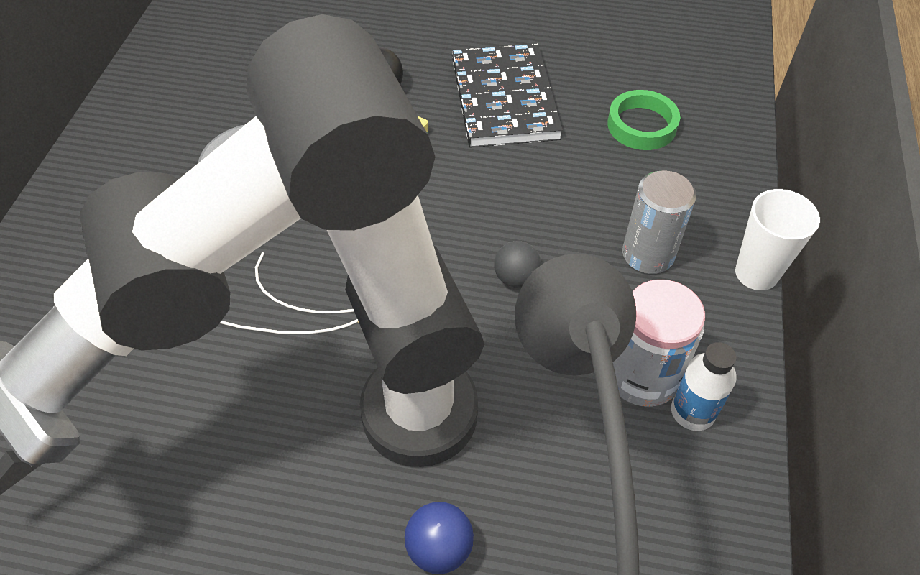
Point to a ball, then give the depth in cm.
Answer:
(516, 263), 98.7 cm

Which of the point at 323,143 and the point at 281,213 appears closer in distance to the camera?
the point at 323,143

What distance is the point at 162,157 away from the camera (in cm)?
115.6

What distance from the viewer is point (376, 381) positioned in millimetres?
911

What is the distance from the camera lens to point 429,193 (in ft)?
3.67

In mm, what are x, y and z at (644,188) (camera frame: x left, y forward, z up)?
(-211, 963, 113)

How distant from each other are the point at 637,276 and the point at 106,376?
2.095ft

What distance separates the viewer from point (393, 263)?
2.084 feet

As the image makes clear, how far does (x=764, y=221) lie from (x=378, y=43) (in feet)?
2.12

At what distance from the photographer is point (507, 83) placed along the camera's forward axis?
122.4cm

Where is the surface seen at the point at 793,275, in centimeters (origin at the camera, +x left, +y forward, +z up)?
(-55.3, 139.0, 2.0)

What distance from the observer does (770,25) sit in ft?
4.39

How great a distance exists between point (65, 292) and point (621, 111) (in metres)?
0.82

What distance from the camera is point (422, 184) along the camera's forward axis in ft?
1.82

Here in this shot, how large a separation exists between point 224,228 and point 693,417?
54.8 cm

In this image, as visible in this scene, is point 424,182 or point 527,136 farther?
point 527,136

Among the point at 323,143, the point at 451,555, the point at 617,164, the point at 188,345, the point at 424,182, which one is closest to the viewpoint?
the point at 323,143

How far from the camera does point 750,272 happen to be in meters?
1.01
